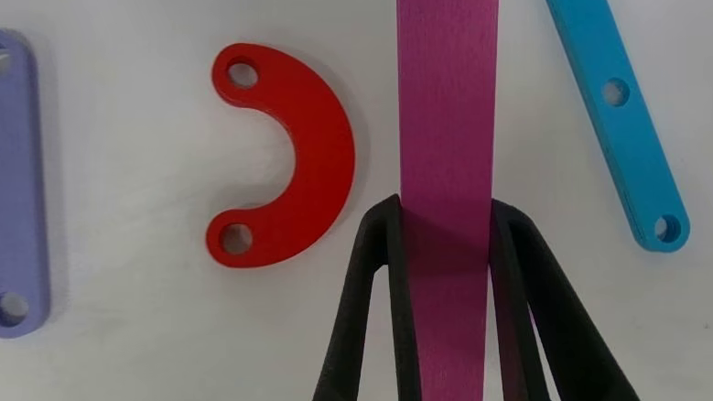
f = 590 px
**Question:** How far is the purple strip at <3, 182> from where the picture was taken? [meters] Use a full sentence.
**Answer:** The distance between the lens and the purple strip at <3, 182> is 0.177 m.

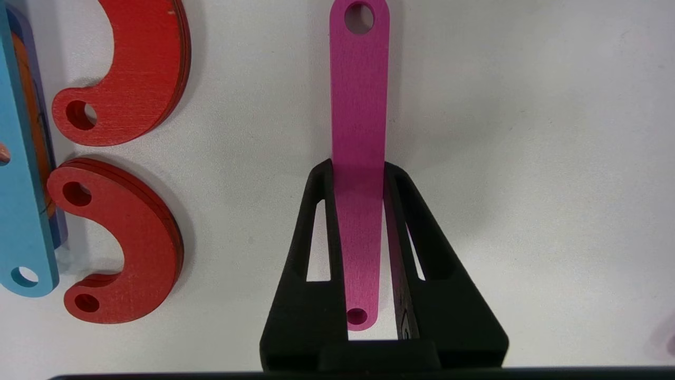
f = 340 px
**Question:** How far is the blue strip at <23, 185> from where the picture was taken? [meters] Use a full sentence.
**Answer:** The distance between the lens and the blue strip at <23, 185> is 0.114 m.

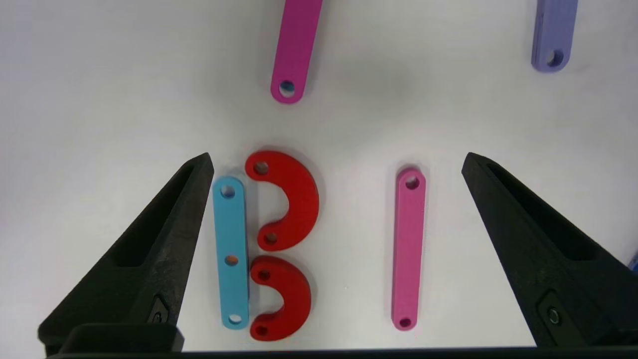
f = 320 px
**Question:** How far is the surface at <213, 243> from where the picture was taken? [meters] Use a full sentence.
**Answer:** The distance between the lens and the surface at <213, 243> is 0.230 m.

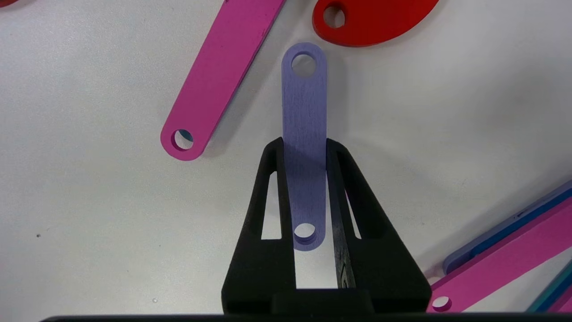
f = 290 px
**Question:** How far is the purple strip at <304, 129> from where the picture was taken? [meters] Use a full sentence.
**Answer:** The distance between the lens and the purple strip at <304, 129> is 0.116 m.

